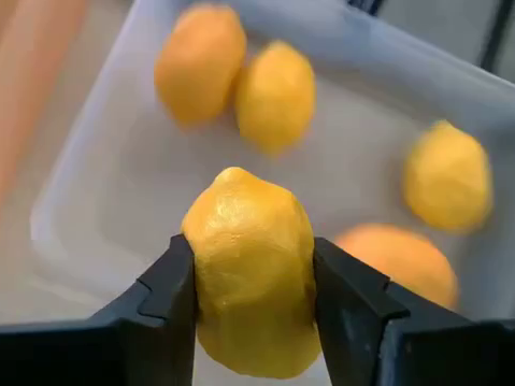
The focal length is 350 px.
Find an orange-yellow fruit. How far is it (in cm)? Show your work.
Position in the image: (398, 252)
Opposite edges: (355, 228), (456, 285)
Size in pixels = √((456 − 355)² + (285 − 228)²) = 116 px
Actual size ≈ 6.6 cm
Depth = focal length × actual size / size in pixels = 350 × 6.6 / 116 = 19.9 cm
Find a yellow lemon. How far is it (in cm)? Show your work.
Position in the image: (448, 177)
Opposite edges: (409, 156), (492, 205)
Size in pixels = √((492 − 409)² + (205 − 156)²) = 96 px
Actual size ≈ 5.8 cm
Depth = focal length × actual size / size in pixels = 350 × 5.8 / 96 = 21.1 cm
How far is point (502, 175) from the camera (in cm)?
23.0
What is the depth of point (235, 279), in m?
0.089
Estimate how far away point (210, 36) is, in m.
0.201
